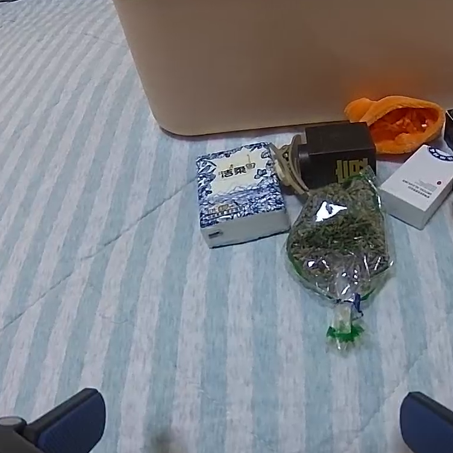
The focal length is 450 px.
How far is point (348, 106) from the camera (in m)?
0.285
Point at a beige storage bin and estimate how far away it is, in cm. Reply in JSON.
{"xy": [252, 28], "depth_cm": 23.3}
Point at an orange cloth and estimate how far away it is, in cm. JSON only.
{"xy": [402, 123], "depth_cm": 28.0}
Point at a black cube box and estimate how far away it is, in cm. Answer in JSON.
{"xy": [338, 150], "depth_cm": 25.0}
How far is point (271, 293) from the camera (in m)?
0.233
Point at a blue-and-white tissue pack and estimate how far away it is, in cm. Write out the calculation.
Position in the image: (238, 188)
Edges: (199, 204), (280, 185)
Span in pixels = √((280 − 199)² + (204 − 185)²) = 83 px
Actual span ≈ 4.6 cm
Depth = focal length × actual span ÷ span in pixels = 450 × 4.6 ÷ 83 = 24.9 cm
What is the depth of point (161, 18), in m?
0.224
